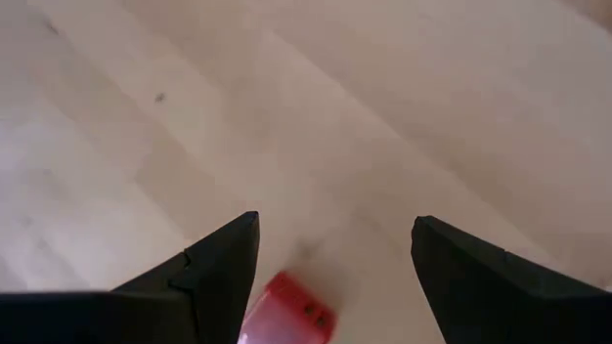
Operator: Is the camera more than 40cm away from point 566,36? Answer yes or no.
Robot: no
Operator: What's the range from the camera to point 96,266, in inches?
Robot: ~9.4in
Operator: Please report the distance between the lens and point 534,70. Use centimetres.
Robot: ~15.2cm
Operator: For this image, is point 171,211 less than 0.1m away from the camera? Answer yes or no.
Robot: no
